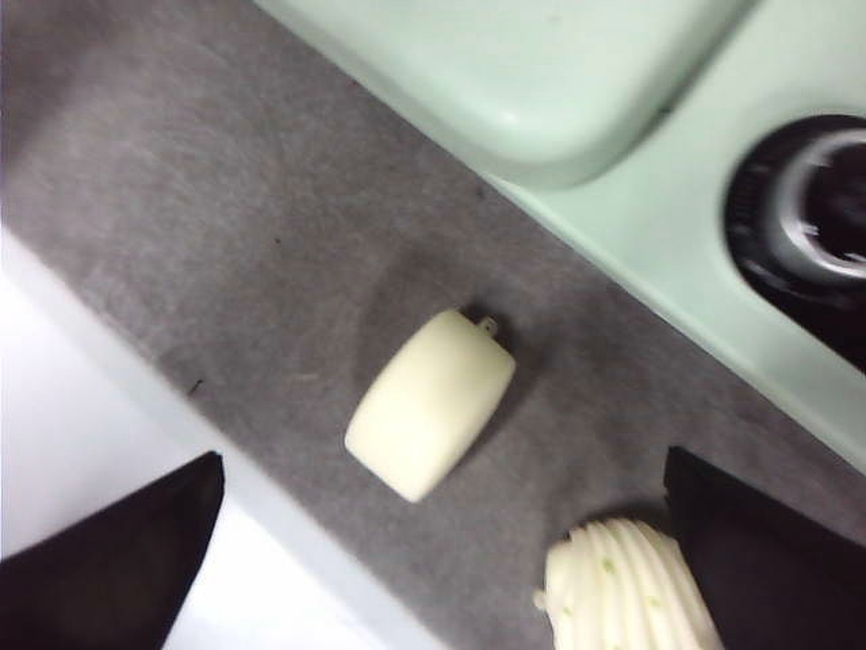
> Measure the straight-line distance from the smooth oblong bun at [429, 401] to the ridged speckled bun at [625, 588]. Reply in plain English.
The 3D distance between the smooth oblong bun at [429, 401] and the ridged speckled bun at [625, 588] comes to 0.083 metres.
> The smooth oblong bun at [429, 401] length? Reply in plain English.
The length of the smooth oblong bun at [429, 401] is about 0.071 metres.
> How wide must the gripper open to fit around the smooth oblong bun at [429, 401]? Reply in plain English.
The real width of the smooth oblong bun at [429, 401] is roughly 0.037 metres.
